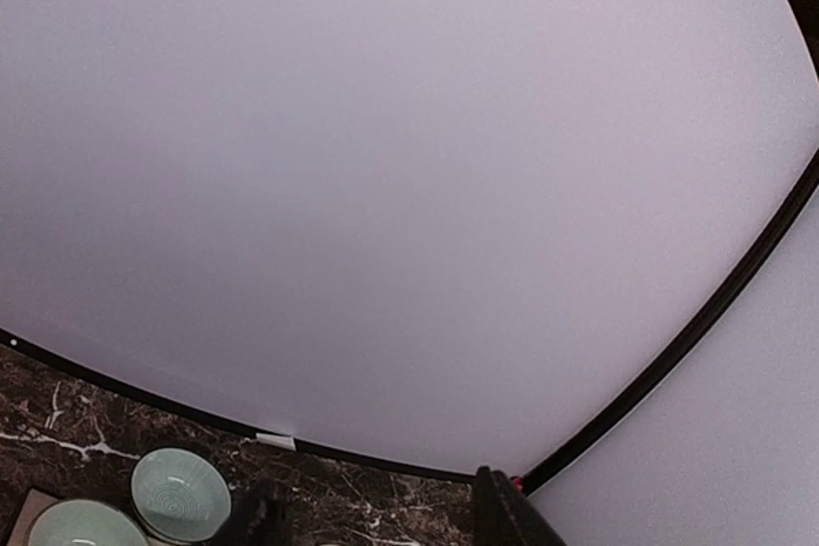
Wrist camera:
**how far do my fingers have to go to hit the teal bowl located at (79, 535), each way
Use metres. Number only. Positive means right and down and forward.**
[-0.269, 0.282, 0.116]

